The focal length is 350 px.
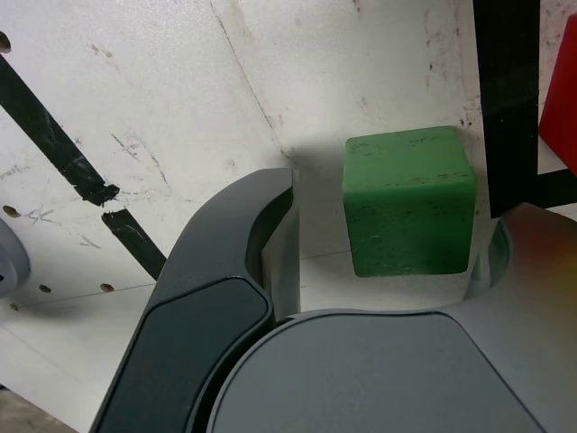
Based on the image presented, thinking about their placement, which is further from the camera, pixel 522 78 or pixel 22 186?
pixel 22 186

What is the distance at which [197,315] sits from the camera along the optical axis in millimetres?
69

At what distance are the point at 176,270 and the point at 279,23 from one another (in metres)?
0.09

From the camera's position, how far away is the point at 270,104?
0.14 metres

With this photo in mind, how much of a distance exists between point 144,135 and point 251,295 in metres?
0.11

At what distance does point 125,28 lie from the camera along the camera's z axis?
0.13 meters

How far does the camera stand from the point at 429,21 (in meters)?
0.11

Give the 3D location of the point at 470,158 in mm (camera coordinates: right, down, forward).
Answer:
(74, -23, 140)

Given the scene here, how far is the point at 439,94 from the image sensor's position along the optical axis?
0.13m

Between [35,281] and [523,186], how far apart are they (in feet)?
0.97

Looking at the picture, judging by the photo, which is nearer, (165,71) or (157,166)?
(165,71)

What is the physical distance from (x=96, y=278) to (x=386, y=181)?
0.20m

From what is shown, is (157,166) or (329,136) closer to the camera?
(329,136)

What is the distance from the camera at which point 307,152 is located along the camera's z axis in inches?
5.87

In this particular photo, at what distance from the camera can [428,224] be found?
11.3 centimetres

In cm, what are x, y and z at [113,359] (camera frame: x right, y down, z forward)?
(-14.9, 12.3, 30.1)

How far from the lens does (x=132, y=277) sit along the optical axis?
0.22 meters

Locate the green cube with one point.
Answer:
(409, 200)
